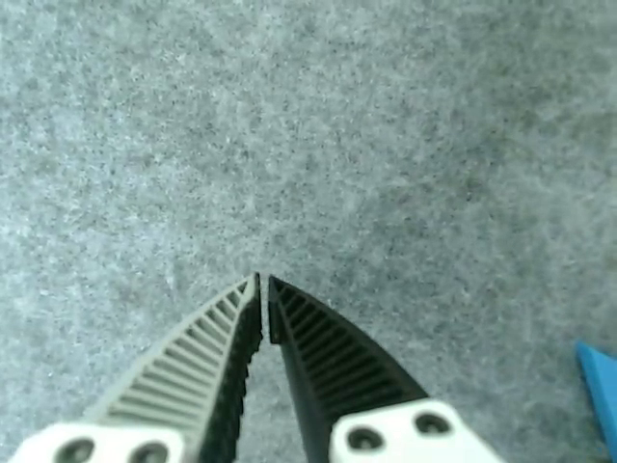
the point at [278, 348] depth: 15 cm
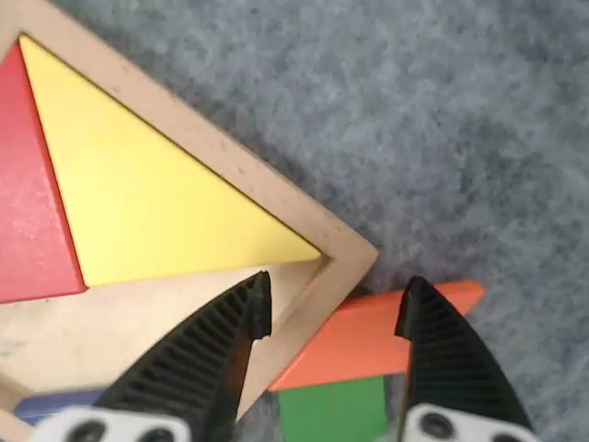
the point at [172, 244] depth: 12 cm
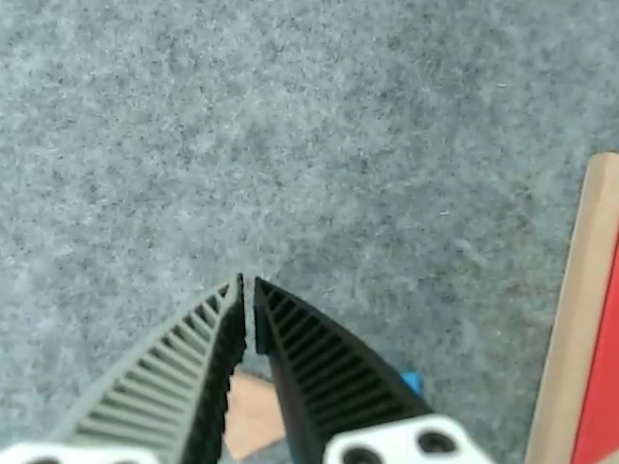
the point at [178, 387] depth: 9 cm
